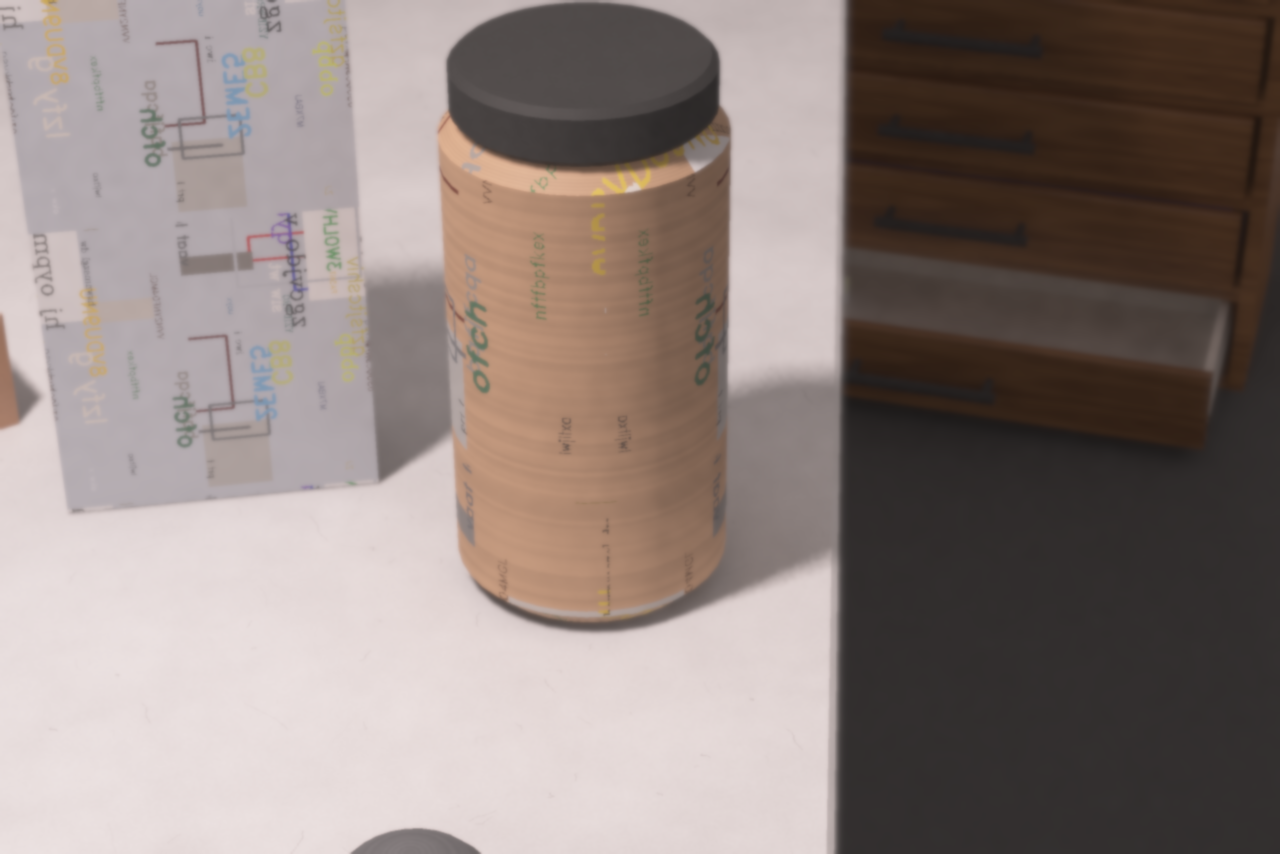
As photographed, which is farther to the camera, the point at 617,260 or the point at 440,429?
the point at 440,429

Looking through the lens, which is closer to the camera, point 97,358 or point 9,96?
point 9,96

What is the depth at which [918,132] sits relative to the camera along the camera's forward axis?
244.6 cm

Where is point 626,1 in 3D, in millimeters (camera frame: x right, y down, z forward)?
(-5, -165, 1043)

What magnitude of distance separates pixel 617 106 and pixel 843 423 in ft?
6.174

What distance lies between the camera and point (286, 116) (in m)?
0.692

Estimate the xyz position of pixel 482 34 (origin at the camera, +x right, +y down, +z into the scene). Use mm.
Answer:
(-38, -96, 656)

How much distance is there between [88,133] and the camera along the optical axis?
0.685 meters

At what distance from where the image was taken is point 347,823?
2.078 ft

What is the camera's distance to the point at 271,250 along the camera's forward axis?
2.335 ft

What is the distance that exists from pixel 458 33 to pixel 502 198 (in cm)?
39.8

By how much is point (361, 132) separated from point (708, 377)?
1.019 ft

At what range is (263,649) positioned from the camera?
2.268 feet

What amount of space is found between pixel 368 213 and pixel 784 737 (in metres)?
0.305

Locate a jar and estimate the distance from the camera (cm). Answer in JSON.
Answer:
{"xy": [587, 306], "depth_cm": 64.3}

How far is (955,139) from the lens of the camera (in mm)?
2437

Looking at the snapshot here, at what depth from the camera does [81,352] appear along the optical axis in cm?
71.8

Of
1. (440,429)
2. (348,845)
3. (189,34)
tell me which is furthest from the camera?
(440,429)
